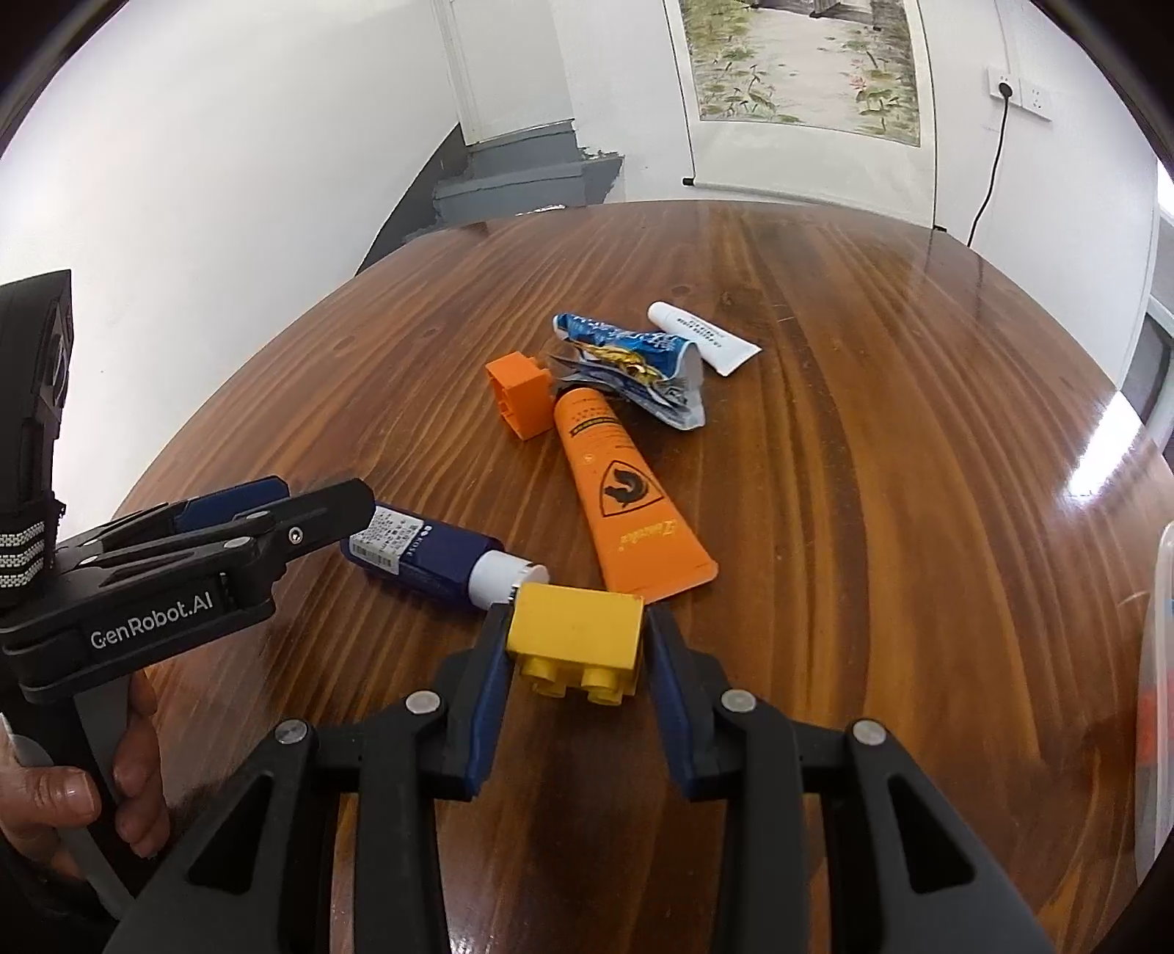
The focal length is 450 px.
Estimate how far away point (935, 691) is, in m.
0.102
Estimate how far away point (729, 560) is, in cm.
15.4
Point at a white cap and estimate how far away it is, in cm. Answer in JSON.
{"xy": [502, 579], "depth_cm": 14.0}
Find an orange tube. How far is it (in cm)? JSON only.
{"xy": [624, 492], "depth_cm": 16.1}
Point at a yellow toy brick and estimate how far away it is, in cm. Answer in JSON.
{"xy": [575, 635], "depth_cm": 10.4}
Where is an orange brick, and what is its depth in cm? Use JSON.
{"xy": [520, 393], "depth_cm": 20.0}
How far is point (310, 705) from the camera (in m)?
0.138
